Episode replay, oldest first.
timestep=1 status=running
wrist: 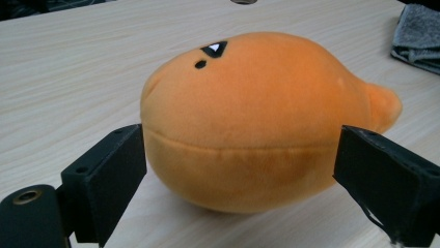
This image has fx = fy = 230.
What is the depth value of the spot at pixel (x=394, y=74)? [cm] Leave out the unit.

27

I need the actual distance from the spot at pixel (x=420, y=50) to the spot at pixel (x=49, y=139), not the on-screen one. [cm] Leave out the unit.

42

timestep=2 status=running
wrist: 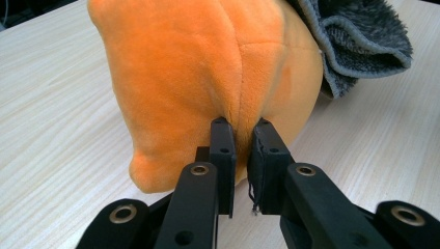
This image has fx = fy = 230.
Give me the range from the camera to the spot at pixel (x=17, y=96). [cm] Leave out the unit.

23

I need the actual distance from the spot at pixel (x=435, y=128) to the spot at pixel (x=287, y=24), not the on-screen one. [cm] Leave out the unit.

17

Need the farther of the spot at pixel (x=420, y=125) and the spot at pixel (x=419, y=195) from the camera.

spot at pixel (x=420, y=125)

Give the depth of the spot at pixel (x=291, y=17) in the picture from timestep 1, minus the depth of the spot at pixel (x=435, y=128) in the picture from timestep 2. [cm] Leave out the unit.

17

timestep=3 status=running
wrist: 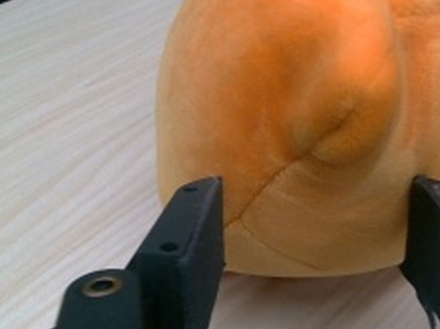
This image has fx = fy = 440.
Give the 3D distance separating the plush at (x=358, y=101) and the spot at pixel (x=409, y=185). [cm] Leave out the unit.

2

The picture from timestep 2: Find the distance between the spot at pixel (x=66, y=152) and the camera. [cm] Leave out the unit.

19

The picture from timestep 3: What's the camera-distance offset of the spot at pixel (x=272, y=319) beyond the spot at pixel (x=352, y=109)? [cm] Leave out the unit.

5

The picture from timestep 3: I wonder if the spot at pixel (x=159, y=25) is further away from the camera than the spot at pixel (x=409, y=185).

Yes.

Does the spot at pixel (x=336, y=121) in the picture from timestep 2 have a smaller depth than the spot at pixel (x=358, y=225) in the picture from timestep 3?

No.

